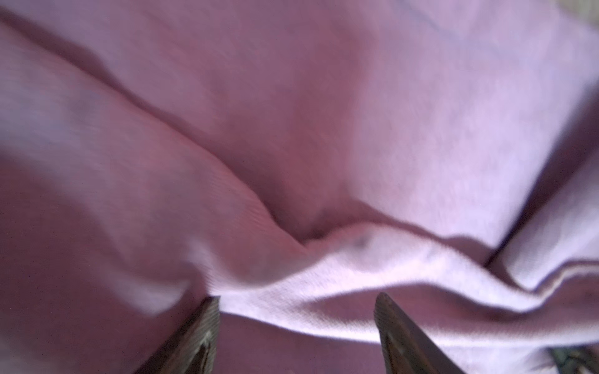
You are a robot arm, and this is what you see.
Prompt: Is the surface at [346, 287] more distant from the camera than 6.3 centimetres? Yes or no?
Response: yes

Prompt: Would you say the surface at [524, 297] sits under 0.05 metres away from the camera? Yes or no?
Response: no

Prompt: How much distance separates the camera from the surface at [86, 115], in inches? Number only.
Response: 2.6

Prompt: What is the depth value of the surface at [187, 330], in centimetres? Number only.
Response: 7.3

